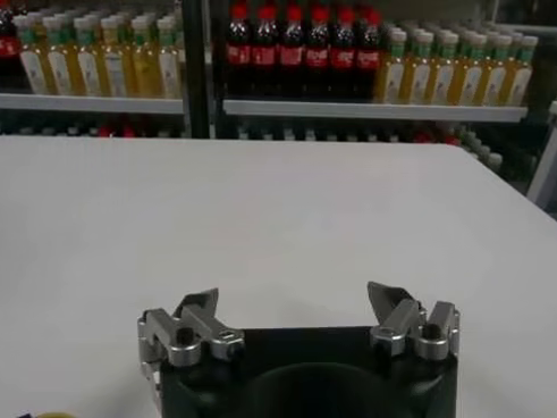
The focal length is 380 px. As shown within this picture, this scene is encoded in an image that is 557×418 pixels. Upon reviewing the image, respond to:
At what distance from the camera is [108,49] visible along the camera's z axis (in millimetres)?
1006

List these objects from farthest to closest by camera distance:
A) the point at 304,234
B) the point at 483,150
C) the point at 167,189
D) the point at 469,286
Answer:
the point at 483,150 > the point at 167,189 > the point at 304,234 > the point at 469,286

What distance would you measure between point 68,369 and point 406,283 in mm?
270

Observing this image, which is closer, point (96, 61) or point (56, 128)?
point (96, 61)

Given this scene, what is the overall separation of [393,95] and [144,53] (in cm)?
69.6

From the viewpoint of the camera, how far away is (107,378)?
0.795ft

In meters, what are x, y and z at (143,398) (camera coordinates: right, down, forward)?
(-0.083, 0.116, 0.230)

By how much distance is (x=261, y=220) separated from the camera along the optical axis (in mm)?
410

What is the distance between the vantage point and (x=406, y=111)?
1.063m

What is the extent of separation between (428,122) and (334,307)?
113.7 centimetres

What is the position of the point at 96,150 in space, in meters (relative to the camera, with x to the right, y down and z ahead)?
(-0.264, -0.085, 0.552)

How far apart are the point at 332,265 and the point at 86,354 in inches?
8.28

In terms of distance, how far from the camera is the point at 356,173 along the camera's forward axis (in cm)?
52.1

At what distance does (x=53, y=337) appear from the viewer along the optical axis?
0.269m

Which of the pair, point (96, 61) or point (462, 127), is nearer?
point (96, 61)

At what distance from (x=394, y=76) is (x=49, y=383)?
1048 millimetres

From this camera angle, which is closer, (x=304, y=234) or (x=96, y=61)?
(x=304, y=234)

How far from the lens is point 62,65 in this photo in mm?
1016

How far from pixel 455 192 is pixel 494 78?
0.758 metres

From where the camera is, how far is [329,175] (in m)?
0.510

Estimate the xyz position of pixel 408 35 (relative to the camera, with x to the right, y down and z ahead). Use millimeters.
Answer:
(361, -477, 1032)

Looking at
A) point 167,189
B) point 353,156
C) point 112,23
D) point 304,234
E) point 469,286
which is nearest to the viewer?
point 469,286

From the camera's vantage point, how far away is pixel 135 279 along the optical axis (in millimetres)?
323
